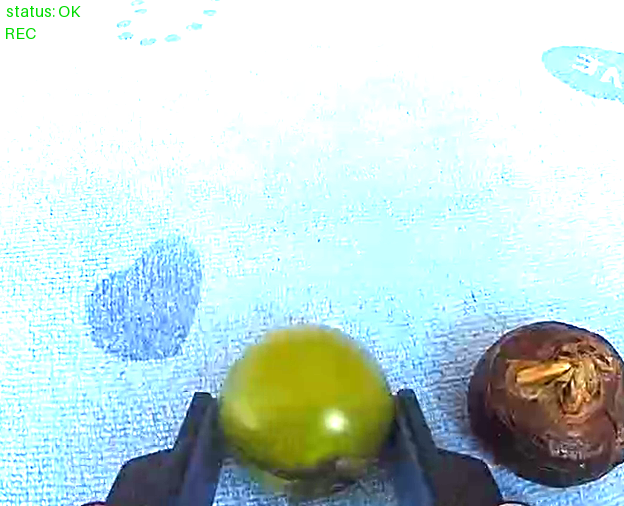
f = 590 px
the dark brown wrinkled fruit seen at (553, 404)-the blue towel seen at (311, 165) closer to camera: The dark brown wrinkled fruit.
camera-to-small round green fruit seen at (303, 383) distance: 10.6 cm.
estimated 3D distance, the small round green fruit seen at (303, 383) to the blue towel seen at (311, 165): 9.2 cm.
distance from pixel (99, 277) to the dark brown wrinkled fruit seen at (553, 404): 11.6 cm.
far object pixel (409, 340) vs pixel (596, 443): Pixel (409, 340).
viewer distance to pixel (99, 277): 14.9 cm.
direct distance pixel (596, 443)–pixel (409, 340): 5.3 cm.
